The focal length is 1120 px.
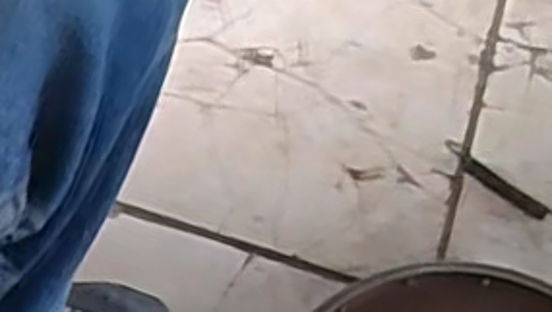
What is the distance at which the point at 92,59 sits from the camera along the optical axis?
280 millimetres

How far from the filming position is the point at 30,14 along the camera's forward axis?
0.864ft

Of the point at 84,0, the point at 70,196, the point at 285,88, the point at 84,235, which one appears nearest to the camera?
the point at 84,0

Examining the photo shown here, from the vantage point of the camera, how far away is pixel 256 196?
2.360 feet

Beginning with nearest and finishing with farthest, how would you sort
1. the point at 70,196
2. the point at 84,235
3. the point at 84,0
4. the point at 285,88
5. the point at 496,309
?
the point at 84,0 < the point at 70,196 < the point at 84,235 < the point at 496,309 < the point at 285,88

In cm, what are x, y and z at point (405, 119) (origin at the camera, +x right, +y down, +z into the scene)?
(8.7, -2.5, 76.3)

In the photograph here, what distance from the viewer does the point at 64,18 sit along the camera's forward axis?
0.271 meters

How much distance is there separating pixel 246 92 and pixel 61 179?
1.510ft

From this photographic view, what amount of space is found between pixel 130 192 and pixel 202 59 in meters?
0.117

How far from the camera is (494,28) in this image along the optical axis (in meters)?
0.801

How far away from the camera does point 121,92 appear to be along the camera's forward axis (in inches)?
12.34

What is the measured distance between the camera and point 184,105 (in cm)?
75.6

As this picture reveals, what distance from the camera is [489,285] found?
67.6cm

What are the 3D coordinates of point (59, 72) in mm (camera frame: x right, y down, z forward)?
(-56, -21, 284)

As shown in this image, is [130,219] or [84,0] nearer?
[84,0]

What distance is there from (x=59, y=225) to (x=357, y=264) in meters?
0.387

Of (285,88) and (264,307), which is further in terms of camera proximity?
(285,88)

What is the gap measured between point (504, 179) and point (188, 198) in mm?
206

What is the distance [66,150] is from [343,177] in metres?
0.447

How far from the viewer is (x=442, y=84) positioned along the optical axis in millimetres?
781

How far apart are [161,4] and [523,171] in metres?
0.480

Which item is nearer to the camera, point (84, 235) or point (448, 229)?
point (84, 235)

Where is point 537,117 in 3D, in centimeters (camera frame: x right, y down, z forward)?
(17.5, -2.6, 76.9)
